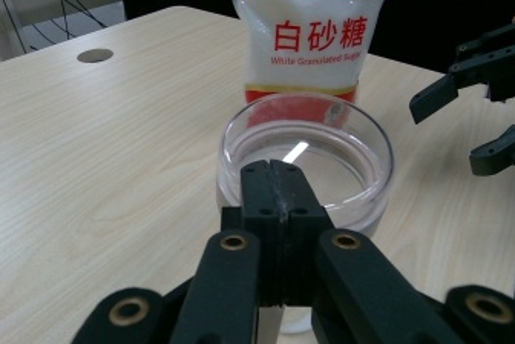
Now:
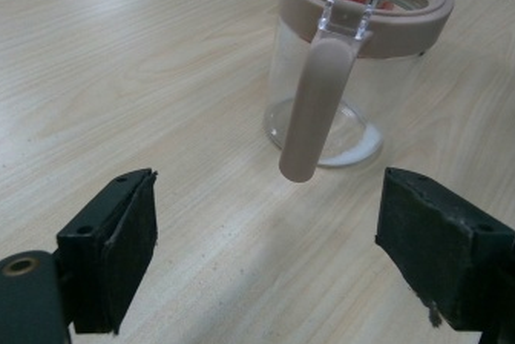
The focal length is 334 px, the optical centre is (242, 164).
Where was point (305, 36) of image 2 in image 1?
hidden
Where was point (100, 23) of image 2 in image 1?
[57, 161]
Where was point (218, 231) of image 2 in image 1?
out of view
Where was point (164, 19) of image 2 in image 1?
[123, 147]
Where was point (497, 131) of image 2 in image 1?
[462, 255]
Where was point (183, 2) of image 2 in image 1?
[142, 123]
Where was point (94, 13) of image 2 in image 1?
[51, 147]
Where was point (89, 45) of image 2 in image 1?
[44, 191]
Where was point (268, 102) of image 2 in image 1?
hidden
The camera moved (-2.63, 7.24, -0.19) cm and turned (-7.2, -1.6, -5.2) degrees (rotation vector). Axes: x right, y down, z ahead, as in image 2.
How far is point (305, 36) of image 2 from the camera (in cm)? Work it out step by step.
Same point in image 1: hidden, so can't triangulate
Depth by eye ≈ 15.0 cm
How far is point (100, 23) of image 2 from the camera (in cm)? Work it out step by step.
Same point in image 1: (57, 161)
Lens distortion: small
Corrected for the turn = (57, 161) rotated by (7.2, 1.6, 5.2) degrees = (70, 103)
Shift in y = 103 - 23 = 80 px
Pixels from centre = 103 - 164 = -61 px
Depth = (focal length × move down - pixels from centre × move ahead) / shift = (334 × 7.24 - (-61) × (-0.19)) / 80 = (2418.16 - 11.59) / 80 = 2406.57 / 80 = 30.1 cm
